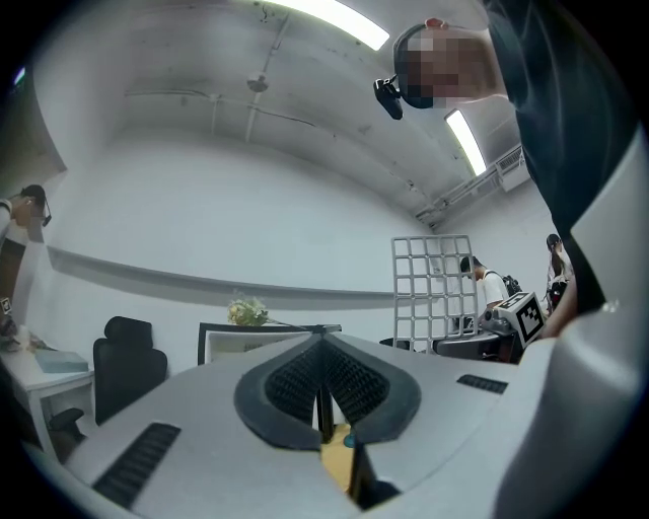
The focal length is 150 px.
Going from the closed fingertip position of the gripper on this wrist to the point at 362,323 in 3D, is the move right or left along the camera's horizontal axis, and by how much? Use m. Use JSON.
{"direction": "right", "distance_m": 0.368}

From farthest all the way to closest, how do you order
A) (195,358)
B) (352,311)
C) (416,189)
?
(416,189)
(352,311)
(195,358)

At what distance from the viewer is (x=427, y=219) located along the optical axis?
284.8cm

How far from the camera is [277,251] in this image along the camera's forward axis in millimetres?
1126

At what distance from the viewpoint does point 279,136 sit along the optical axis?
145.5 cm

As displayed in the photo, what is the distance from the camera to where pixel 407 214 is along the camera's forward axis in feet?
8.553

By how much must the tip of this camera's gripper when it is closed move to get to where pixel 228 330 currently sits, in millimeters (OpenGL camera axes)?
(-291, -166, -283)

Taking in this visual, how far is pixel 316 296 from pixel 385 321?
0.847 m

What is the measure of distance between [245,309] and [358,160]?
83.30 inches

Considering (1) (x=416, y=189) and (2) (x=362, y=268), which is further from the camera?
(1) (x=416, y=189)

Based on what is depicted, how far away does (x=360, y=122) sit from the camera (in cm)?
147.1

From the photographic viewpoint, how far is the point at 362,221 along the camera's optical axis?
1787mm

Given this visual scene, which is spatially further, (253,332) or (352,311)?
(352,311)

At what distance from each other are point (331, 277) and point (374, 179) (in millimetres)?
1735

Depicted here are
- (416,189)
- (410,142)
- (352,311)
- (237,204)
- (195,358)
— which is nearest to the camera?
(195,358)

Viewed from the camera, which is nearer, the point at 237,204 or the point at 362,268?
the point at 237,204

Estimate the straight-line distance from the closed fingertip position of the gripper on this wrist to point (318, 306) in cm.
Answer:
116.4

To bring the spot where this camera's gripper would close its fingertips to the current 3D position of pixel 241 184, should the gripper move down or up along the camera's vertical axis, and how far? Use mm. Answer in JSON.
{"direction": "up", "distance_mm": 702}

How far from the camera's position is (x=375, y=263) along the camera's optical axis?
63.48 inches

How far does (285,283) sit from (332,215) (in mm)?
883

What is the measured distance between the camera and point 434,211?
2.620 metres

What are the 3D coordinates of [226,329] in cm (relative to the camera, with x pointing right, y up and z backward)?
(-28.8, -21.6, -39.1)

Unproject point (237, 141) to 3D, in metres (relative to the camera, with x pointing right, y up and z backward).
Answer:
(-0.964, 1.333, -1.357)

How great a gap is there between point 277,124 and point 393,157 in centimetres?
163.8

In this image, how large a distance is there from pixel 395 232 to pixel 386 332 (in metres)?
1.394

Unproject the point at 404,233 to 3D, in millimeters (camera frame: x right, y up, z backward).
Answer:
(1281, 388, -2225)

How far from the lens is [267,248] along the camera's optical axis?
1096 mm
